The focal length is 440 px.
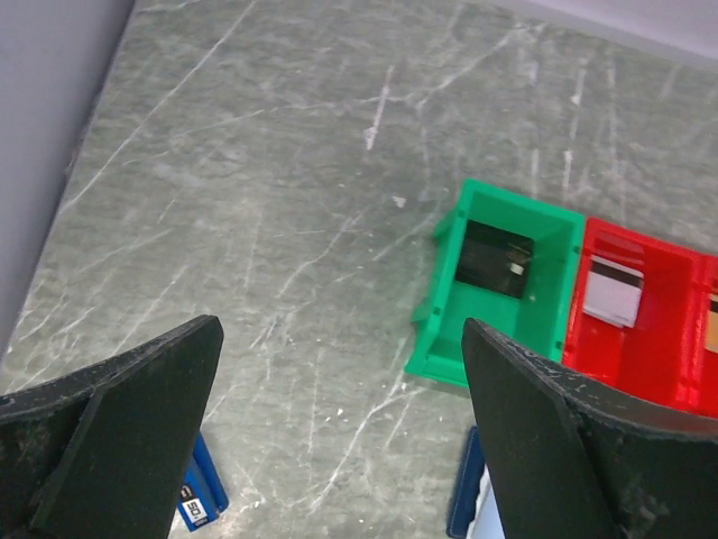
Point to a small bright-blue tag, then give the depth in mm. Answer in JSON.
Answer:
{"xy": [203, 494], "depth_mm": 366}

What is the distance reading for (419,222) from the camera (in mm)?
465

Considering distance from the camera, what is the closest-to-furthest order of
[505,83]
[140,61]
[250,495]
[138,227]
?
[250,495], [138,227], [140,61], [505,83]

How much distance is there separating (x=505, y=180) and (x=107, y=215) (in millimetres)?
416

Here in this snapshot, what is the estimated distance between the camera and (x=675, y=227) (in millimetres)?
501

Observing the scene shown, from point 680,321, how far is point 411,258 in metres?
0.26

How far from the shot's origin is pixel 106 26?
46.0 centimetres

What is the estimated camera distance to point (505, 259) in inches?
18.13

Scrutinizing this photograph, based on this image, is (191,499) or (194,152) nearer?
(191,499)

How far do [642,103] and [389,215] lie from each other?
1.134 feet

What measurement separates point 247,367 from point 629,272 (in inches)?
16.02

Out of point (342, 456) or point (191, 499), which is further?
point (342, 456)

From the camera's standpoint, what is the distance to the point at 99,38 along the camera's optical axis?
0.45 metres

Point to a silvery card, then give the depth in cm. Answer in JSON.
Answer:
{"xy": [614, 292], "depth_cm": 45.6}

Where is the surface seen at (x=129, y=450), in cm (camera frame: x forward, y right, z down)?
(9.0, -4.7, 3.7)

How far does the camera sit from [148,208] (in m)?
0.43

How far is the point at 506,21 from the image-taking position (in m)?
0.52

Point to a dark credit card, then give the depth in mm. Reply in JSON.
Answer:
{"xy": [496, 256], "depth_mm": 460}

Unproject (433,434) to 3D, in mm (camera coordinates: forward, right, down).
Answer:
(432, 75, 159)

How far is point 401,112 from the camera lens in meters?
0.48
